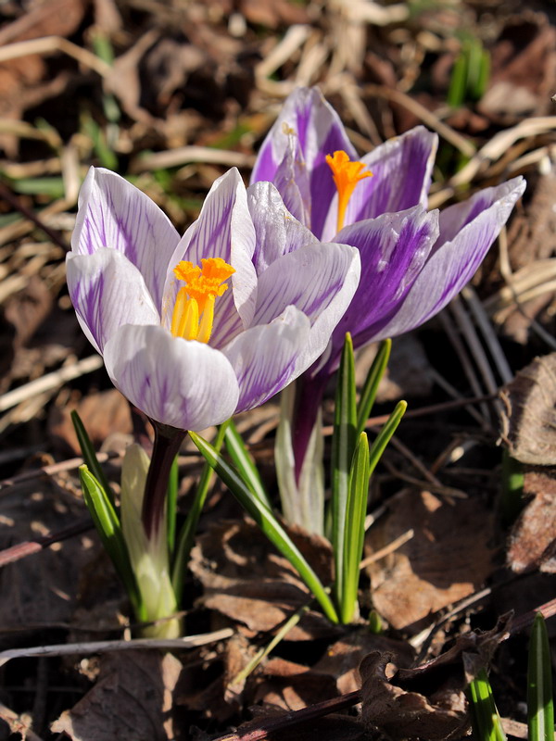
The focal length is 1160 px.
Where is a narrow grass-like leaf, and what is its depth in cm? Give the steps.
Position in the image: (342, 457)
Edges: (336, 603), (347, 332)
Span in the image = √((347 − 336)² + (603 − 332)²) = 271 px
True span ≈ 6.4 cm
Distance from the camera = focal length × true span / span in the image = 1160 × 6.4 / 271 = 27.4 cm
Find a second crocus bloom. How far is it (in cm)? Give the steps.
Position in the image: (382, 244)
Edges: (319, 529), (385, 144)
Span in the image = √((385 − 319)² + (529 − 144)²) = 391 px
True span ≈ 9.2 cm
Distance from the camera = focal length × true span / span in the image = 1160 × 9.2 / 391 = 27.3 cm
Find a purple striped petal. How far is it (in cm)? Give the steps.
Position in the image: (223, 244)
Edges: (218, 345), (225, 173)
Span in the image = √((225 − 218)² + (345 − 173)²) = 172 px
True span ≈ 3.8 cm
Distance from the camera = focal length × true span / span in the image = 1160 × 3.8 / 172 = 25.6 cm
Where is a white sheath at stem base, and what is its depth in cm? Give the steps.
Position in the image: (311, 470)
Edges: (289, 384), (308, 531)
Span in the image = √((308 − 289)² + (531 − 384)²) = 148 px
True span ≈ 3.7 cm
Distance from the camera = focal length × true span / span in the image = 1160 × 3.7 / 148 = 29.0 cm
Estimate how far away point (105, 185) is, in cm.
25.1
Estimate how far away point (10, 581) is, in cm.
30.9
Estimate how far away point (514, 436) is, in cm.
28.8
